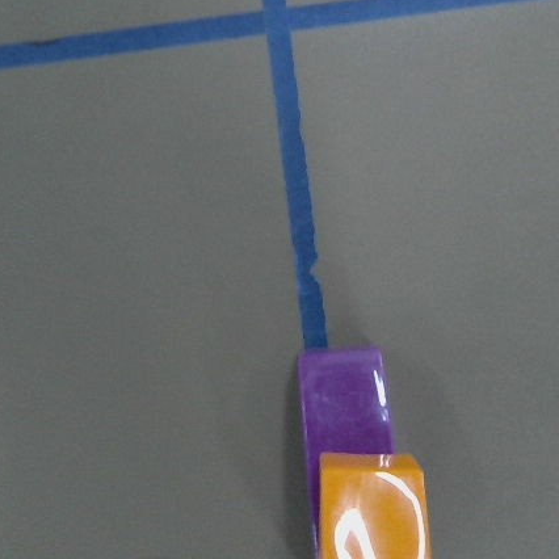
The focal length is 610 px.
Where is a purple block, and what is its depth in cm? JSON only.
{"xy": [343, 403], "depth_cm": 21.8}
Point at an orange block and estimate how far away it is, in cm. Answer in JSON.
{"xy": [372, 507], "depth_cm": 18.0}
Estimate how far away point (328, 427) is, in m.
0.217
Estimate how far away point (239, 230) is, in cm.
24.5
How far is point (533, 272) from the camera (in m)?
0.243
